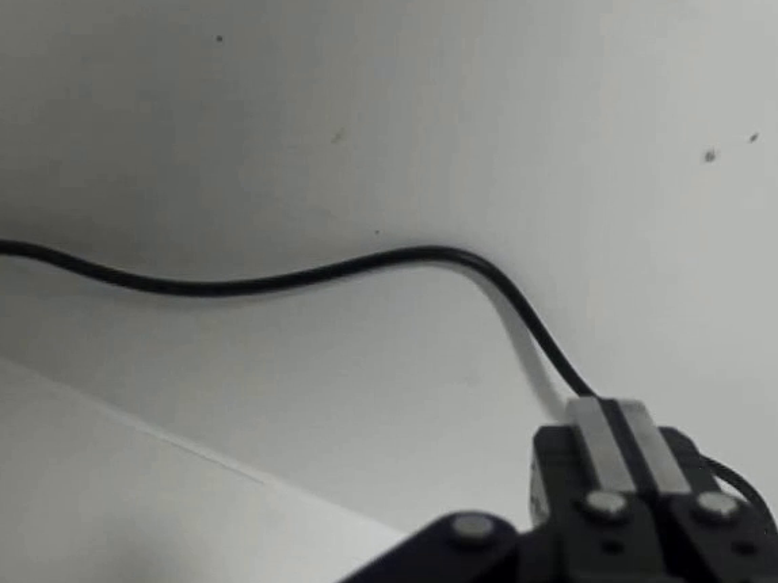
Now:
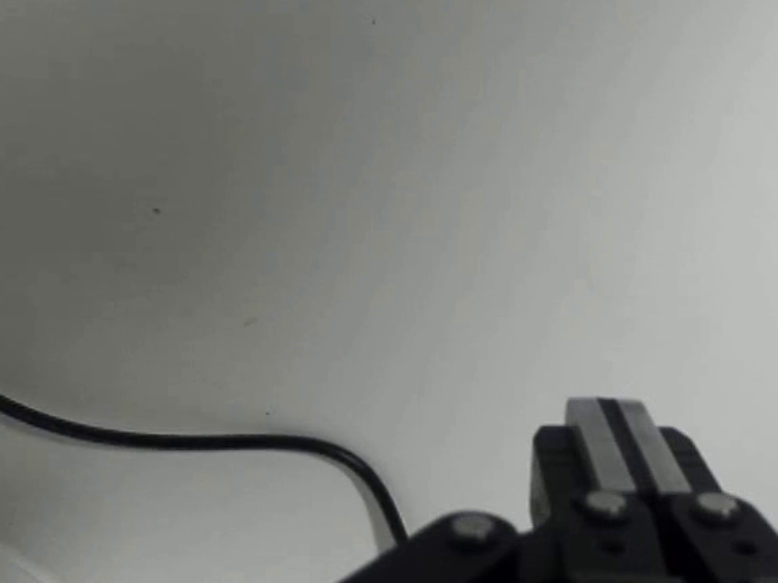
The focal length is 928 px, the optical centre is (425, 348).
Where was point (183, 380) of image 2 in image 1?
[286, 214]
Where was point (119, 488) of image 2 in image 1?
[250, 342]
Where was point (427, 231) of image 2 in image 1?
out of view
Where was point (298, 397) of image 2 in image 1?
[403, 205]
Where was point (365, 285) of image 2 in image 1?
[445, 65]
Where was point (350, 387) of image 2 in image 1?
[452, 181]
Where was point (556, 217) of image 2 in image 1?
out of view
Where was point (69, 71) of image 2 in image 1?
out of view
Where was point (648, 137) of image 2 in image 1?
out of view
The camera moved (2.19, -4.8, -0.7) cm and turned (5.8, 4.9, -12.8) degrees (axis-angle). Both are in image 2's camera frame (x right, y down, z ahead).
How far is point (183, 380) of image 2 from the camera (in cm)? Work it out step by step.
Match in image 1: (286, 214)
Lens distortion: small
Without the rotation = (286, 214) rotated by (-5.8, -4.9, 12.8) degrees = (229, 270)
Disparity in y = 270 − 380 = -110 px
Pixels from centre = 270 − 348 = -78 px
Depth = (focal length × move down − pixels from centre × move ahead) / disparity = (928 × (-4.8) − (-78) × (-0.7)) / (-110) = (-4454.4 − 54.6) / (-110) = -4509 / (-110) = 41.0 cm
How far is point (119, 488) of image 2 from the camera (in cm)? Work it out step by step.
Match in image 1: (250, 342)
Lens distortion: small
Without the rotation = (250, 342) rotated by (-5.8, -4.9, 12.8) degrees = (162, 388)
Disparity in y = 388 − 488 = -100 px
Pixels from centre = 388 − 348 = 40 px
Depth = (focal length × move down − pixels from centre × move ahead) / disparity = (928 × (-4.8) − 40 × (-0.7)) / (-100) = (-4454.4 − (-28)) / (-100) = -4426.4 / (-100) = 44.3 cm
